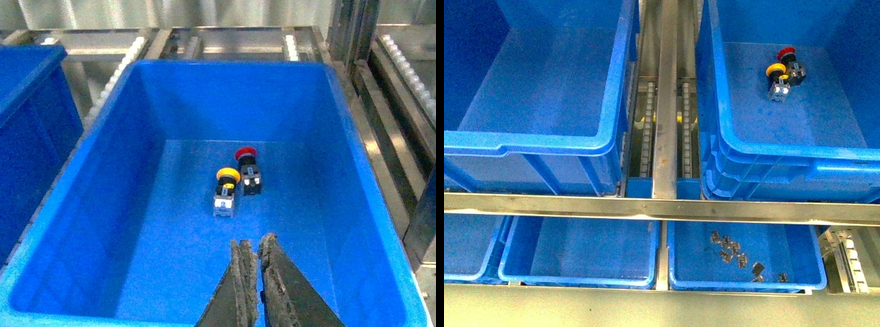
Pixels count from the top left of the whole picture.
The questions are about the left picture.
[INFO] closer: the point at (136, 30) or the red button seen at (246, 156): red button seen at (246, 156)
[INFO] est. distance the red button seen at (246, 156) to the yellow button seen at (228, 176) (inches): 3
[INFO] depth at the yellow button seen at (228, 176) (inches): 21
